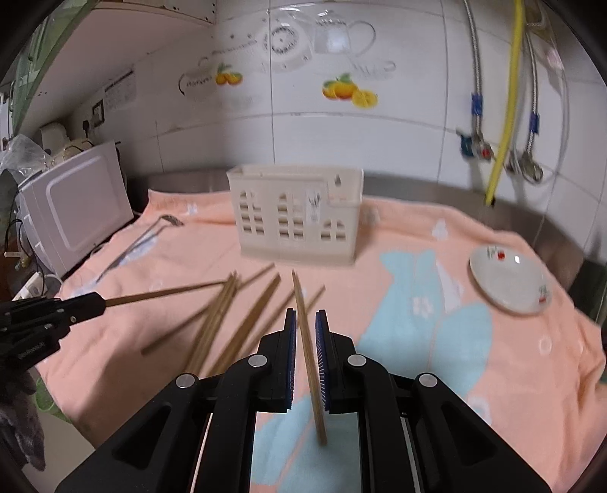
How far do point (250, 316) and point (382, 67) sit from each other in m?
0.460

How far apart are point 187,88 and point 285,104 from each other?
246 mm

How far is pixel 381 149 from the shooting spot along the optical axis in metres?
0.388

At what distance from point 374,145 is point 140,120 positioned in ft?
1.976

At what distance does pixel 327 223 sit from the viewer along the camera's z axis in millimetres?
326

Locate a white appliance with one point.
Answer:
(76, 205)

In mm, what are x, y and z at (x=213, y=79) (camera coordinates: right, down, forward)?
(-191, -380, 362)

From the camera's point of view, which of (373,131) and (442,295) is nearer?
(442,295)

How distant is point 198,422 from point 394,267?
360mm

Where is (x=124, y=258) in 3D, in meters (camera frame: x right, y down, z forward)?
(-0.373, 0.001, 0.385)

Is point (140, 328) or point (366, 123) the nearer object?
point (140, 328)

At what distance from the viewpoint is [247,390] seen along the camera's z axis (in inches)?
2.38

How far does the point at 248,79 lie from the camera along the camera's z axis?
13.97 inches

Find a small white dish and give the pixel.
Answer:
(508, 281)

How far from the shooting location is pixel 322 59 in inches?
12.14

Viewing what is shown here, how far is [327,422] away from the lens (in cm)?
17.7

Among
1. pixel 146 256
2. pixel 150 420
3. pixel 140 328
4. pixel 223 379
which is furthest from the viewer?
pixel 146 256

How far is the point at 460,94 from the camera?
27.3cm

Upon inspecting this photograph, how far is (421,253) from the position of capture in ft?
1.293
